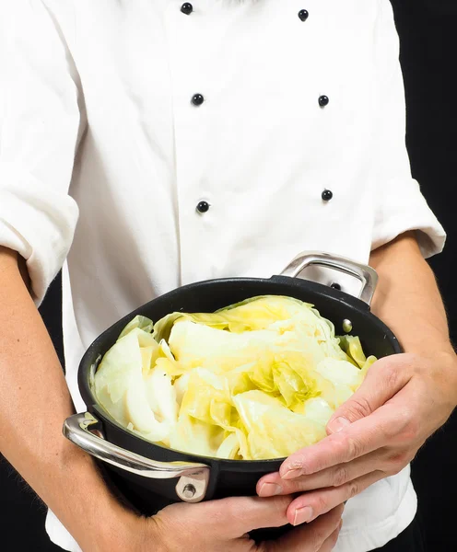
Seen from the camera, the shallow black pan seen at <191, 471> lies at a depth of 90.1 cm.
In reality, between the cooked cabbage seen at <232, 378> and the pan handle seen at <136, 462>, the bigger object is the cooked cabbage.
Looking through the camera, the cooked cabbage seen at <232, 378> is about 103.4 cm away.
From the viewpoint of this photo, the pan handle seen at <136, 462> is 89.1 cm away.
